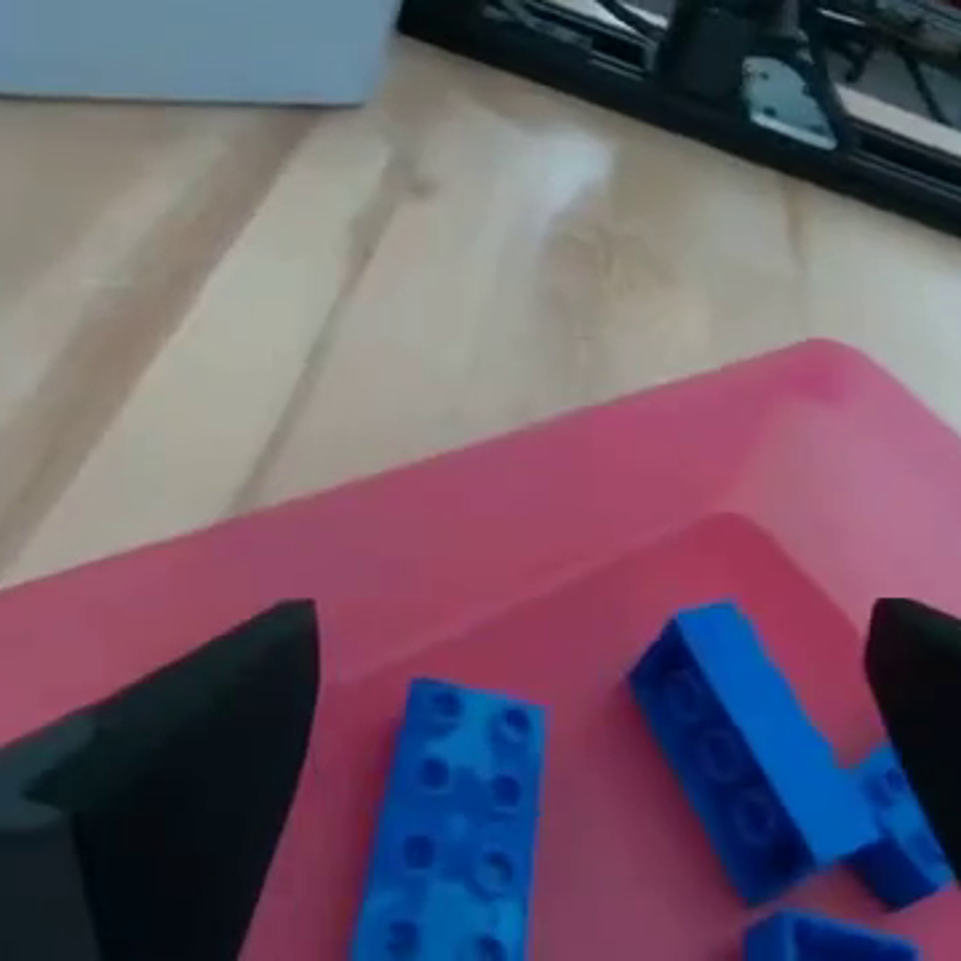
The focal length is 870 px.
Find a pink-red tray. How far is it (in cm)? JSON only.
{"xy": [764, 484], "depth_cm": 28.0}
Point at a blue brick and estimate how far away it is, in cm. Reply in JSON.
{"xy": [900, 866], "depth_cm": 20.2}
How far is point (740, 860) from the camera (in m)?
0.20
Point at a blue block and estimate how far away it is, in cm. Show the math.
Position in the image: (444, 908)
Edges: (380, 819), (534, 832)
Apparent size = sqrt((534 - 380)^2 + (832 - 819)^2) = 155 px
Actual size: about 3.1 cm
Depth = focal length * actual size / apparent size = 870 * 3.1 / 155 = 17.4 cm
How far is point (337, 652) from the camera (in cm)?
20.6
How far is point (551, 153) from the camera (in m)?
0.43
